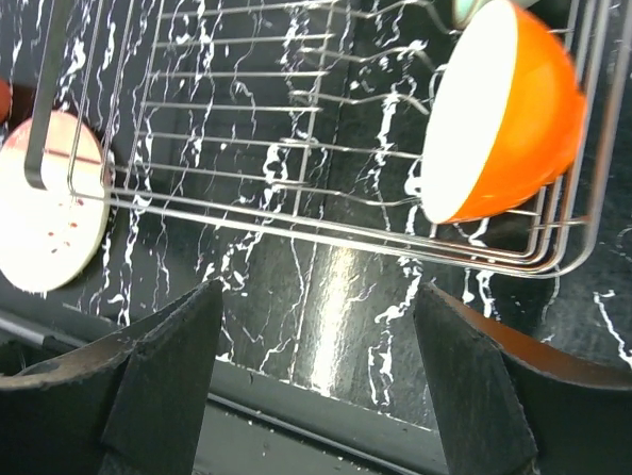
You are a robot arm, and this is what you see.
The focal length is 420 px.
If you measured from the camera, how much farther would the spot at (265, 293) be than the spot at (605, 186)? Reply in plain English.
From the camera, the spot at (265, 293) is more distant than the spot at (605, 186) by 9.9 centimetres.

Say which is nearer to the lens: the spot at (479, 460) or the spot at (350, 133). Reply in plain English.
Of the spot at (479, 460) and the spot at (350, 133), the camera is closer to the spot at (479, 460).

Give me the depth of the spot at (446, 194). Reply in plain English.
From where the picture was taken, the spot at (446, 194) is about 22.2 centimetres away.

